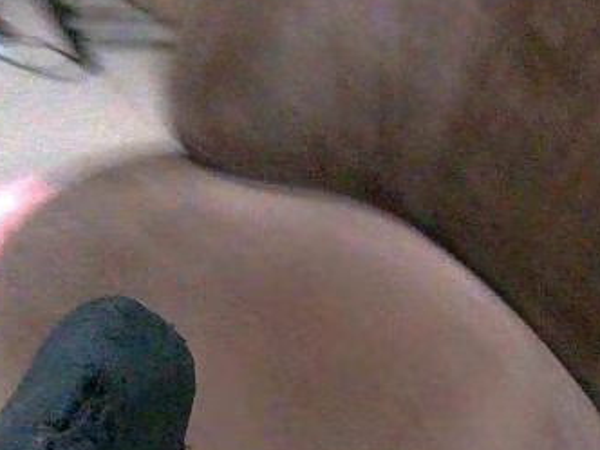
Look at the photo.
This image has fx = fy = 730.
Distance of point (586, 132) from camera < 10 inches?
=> no
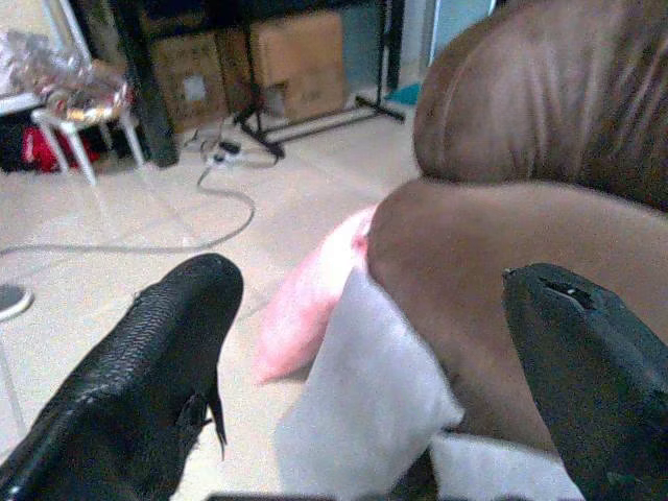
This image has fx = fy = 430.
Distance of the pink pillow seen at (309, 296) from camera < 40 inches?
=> yes
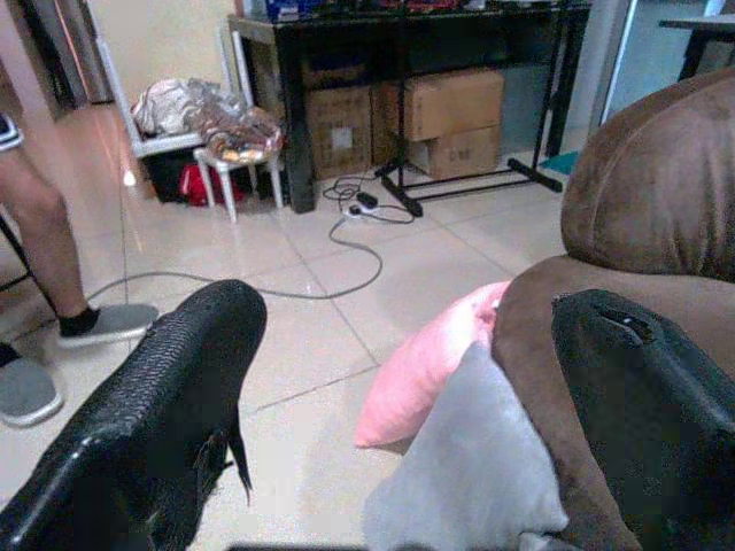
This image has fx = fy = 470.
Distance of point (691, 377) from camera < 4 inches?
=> yes
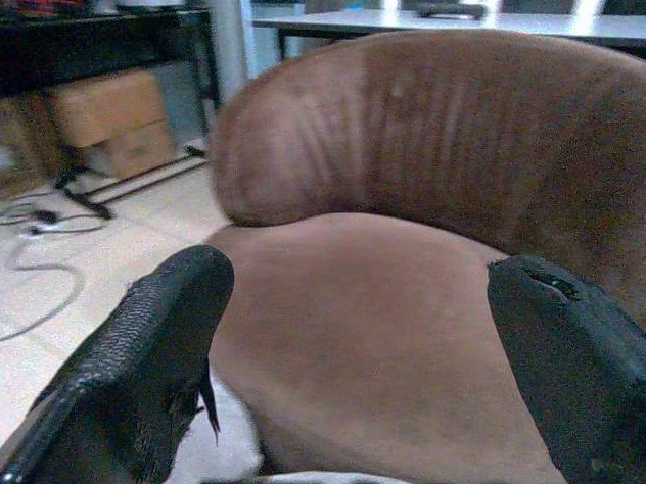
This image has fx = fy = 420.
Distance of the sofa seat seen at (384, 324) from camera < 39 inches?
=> yes
